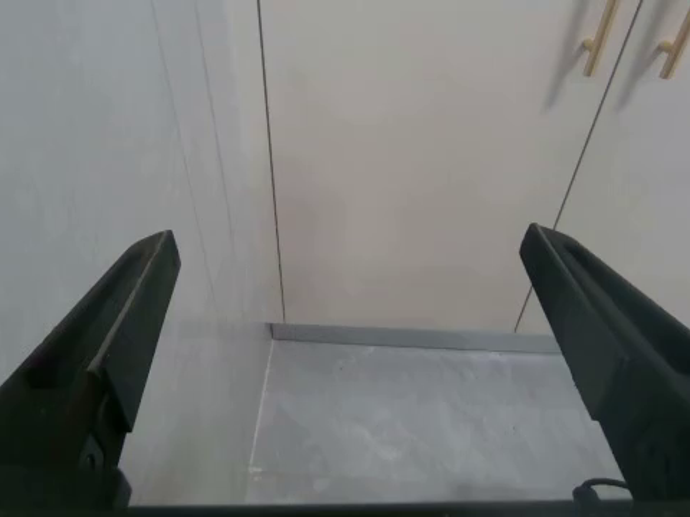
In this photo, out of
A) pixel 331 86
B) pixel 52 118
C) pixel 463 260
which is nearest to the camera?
pixel 52 118

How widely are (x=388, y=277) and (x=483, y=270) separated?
0.15 m

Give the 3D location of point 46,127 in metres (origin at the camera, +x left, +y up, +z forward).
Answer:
(0.130, 0.057, 0.195)

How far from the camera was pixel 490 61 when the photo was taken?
529 mm

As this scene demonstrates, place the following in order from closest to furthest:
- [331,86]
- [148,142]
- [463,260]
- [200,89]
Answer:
[148,142] < [200,89] < [331,86] < [463,260]

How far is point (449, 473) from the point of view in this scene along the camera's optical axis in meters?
0.74

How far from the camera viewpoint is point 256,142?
23.59 inches

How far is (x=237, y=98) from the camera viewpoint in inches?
20.71

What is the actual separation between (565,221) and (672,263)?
207 millimetres

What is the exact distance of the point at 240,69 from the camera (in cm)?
54.4

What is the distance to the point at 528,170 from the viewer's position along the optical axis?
0.62m

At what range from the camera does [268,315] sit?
0.81m

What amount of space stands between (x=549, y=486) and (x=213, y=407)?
0.55m

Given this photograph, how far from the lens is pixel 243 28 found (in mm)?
512

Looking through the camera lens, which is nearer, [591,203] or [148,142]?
[148,142]

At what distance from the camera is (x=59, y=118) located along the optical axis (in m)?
0.20

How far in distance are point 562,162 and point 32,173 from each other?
0.60m

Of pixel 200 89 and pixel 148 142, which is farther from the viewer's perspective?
pixel 200 89

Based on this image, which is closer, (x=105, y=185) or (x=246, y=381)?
(x=105, y=185)

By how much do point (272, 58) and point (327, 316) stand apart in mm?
437

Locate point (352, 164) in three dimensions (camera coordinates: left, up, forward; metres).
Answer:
(-0.009, 0.124, 0.619)

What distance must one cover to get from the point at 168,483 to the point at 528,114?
21.58 inches

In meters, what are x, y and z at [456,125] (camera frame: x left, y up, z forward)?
(-0.136, 0.163, 0.582)
